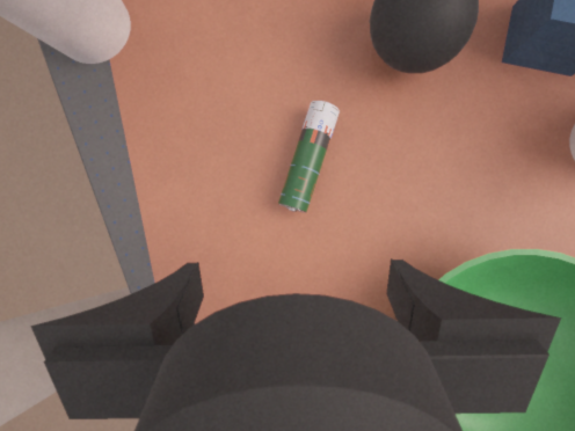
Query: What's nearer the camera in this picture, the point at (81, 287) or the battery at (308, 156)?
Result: The battery at (308, 156) is closer to the camera.
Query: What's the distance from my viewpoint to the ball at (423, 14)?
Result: Approximately 0.168 m.
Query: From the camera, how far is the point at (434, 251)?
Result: Around 0.211 m.
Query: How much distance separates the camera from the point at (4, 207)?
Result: I'd estimate 0.911 m.
